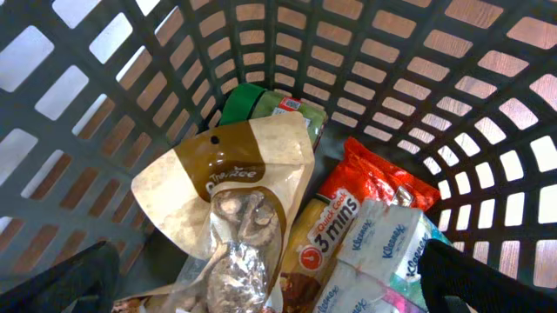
The red-ended spaghetti pack at (364, 178) sideways from the fingers: how far? I need it in cm. Digits only. Count right as positive. 7.9
